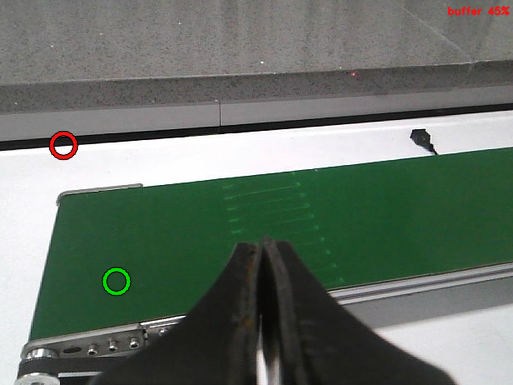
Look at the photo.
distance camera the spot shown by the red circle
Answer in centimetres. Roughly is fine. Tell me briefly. The depth is 57 cm.
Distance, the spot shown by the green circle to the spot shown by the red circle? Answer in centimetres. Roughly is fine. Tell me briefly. I'd say 31 cm.
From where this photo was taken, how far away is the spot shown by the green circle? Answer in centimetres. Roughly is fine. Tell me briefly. It's 33 cm away.
